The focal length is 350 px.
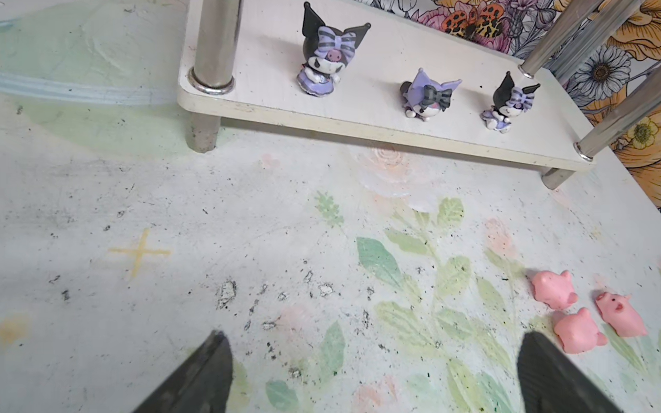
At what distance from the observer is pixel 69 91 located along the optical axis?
0.293 m

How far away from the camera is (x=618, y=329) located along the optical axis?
366 millimetres

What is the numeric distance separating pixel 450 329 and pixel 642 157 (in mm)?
696

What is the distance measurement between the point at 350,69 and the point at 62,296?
0.259 metres

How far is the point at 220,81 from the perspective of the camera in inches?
9.90

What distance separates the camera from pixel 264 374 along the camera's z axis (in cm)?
24.1

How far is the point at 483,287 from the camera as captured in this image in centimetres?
33.6

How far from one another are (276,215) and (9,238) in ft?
0.504

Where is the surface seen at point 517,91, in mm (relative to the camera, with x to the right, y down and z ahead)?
(193, -111, 332)

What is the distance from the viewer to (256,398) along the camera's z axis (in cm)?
23.3

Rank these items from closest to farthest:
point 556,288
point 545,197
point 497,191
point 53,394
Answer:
point 53,394 < point 556,288 < point 497,191 < point 545,197

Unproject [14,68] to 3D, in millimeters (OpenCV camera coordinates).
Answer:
(-233, -99, 288)

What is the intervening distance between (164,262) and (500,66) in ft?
1.599

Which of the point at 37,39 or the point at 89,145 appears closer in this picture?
the point at 89,145

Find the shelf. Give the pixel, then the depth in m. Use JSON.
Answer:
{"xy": [433, 123], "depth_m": 0.336}

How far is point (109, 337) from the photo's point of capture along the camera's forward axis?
225 millimetres

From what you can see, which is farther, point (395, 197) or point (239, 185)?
point (395, 197)

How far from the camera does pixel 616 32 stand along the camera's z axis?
2.286 ft
